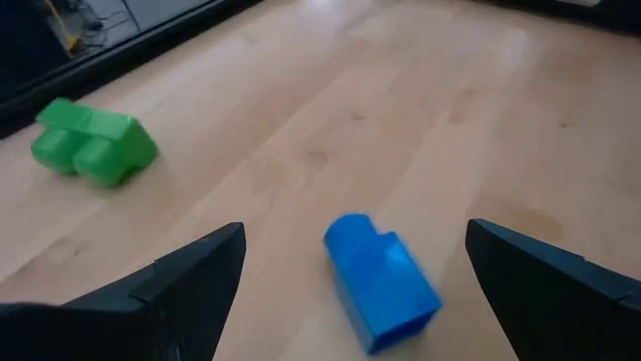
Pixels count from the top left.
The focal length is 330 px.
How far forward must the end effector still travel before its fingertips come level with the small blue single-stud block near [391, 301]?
1.0 centimetres
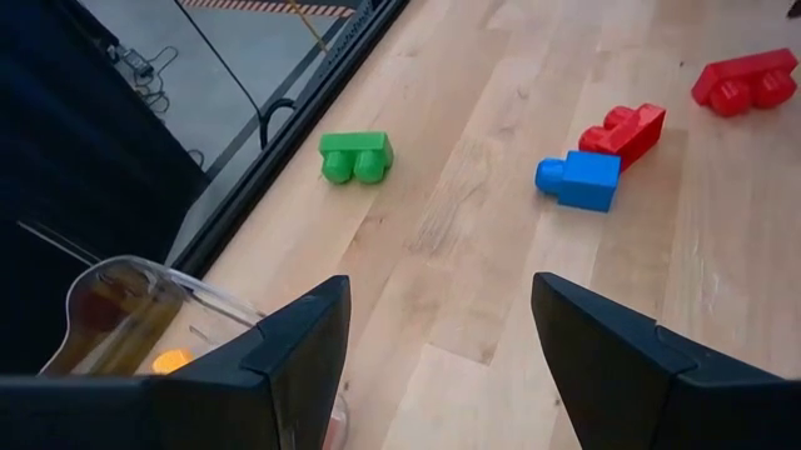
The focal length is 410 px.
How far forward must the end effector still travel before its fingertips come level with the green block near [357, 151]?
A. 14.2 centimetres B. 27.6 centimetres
B
